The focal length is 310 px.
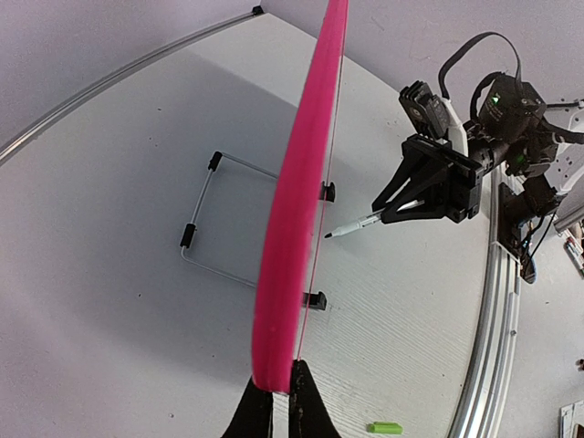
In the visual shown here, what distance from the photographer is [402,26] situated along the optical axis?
59.1 centimetres

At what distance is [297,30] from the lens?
0.688 m

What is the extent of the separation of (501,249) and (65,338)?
707 millimetres

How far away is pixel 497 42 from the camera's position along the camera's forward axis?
497mm

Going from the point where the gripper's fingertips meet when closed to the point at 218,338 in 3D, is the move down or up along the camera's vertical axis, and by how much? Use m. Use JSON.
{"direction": "down", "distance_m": 0.078}

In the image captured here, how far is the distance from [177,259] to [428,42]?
0.680 m

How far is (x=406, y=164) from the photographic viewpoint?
30.7 cm

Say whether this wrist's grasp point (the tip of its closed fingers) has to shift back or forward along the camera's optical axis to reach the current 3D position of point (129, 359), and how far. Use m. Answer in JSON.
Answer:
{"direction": "forward", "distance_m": 0.166}

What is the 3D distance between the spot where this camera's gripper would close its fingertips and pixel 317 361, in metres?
0.255

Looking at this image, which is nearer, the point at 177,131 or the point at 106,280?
the point at 106,280

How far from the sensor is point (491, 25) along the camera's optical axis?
480 millimetres

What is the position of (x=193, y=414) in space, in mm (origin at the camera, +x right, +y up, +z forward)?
(-89, -198, 253)

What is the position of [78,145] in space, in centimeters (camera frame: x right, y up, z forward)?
(-28.1, 9.3, 35.3)

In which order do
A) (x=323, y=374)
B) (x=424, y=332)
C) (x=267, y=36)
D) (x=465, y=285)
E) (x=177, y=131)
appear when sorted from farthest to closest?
(x=267, y=36) → (x=465, y=285) → (x=177, y=131) → (x=424, y=332) → (x=323, y=374)

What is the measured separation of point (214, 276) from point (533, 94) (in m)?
0.409

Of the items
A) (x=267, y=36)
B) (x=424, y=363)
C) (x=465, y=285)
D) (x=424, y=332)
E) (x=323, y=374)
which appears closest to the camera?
(x=323, y=374)

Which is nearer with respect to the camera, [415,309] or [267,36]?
[415,309]

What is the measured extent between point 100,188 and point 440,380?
512mm

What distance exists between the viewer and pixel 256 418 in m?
0.061

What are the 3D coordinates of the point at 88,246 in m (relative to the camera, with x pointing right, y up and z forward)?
(-0.218, -0.037, 0.299)

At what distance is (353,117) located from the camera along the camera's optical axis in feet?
1.834

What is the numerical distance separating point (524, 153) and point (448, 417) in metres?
0.360

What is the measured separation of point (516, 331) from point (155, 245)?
0.591 metres

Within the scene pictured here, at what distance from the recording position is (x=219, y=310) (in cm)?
31.6

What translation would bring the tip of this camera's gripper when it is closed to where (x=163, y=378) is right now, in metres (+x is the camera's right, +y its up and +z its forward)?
(-0.120, -0.111, 0.169)

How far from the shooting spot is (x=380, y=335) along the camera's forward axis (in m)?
0.358

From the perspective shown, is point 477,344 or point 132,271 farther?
point 477,344
